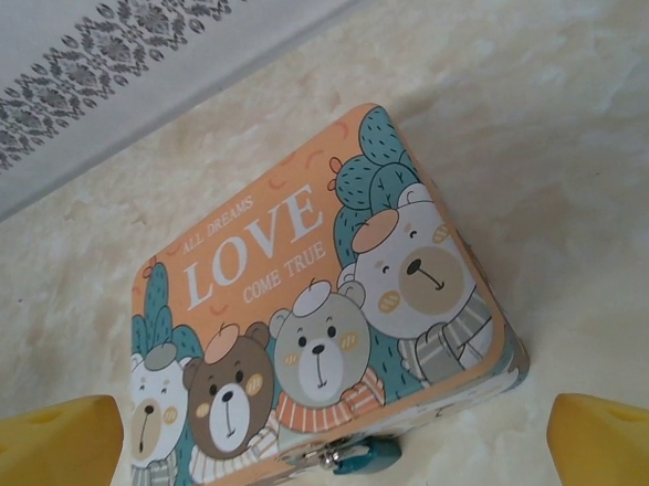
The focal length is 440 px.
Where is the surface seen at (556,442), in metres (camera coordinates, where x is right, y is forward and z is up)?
(0.049, 0.090, -0.043)

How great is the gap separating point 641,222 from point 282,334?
6.34 inches

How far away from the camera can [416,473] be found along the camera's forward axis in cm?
19.7

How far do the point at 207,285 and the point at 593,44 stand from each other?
237 mm

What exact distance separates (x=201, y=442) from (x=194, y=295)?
70mm

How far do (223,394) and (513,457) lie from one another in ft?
0.409

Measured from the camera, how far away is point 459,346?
0.135 meters

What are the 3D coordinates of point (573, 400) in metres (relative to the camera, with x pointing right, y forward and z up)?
(0.050, 0.084, -0.031)

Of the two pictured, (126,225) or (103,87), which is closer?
(126,225)

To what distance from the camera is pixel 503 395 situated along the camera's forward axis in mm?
188

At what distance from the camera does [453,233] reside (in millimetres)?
156

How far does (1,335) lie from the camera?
51.1 cm

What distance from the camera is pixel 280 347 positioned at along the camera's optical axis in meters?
0.175

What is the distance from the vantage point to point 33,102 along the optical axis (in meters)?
0.508

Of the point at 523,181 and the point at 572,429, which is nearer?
the point at 572,429

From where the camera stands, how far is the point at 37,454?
0.069 metres

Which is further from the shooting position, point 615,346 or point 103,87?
point 103,87

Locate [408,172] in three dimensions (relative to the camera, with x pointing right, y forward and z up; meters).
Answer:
(0.033, 0.172, 0.028)

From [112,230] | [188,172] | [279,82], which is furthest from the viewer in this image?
[112,230]

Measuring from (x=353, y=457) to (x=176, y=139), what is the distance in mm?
364

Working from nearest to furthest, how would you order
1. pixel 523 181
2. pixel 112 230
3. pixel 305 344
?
pixel 305 344, pixel 523 181, pixel 112 230

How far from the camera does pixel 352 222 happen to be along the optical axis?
0.586ft

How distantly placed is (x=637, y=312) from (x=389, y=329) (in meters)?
0.107
